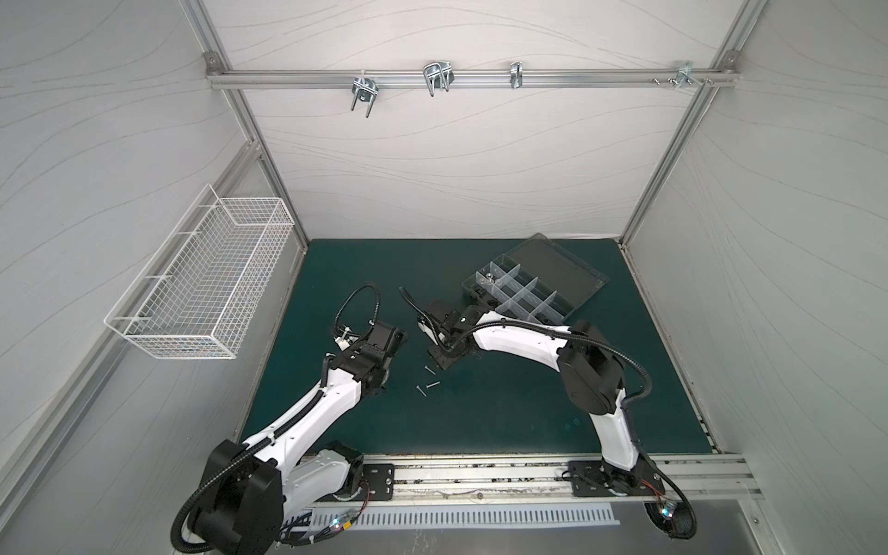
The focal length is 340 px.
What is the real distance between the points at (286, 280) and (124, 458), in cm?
66.1
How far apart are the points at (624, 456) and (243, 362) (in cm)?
92.6
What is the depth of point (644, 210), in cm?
115.6
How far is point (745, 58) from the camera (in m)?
0.781
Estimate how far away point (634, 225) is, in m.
1.211
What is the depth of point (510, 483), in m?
0.763
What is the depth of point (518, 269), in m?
1.113
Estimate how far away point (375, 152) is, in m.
1.010
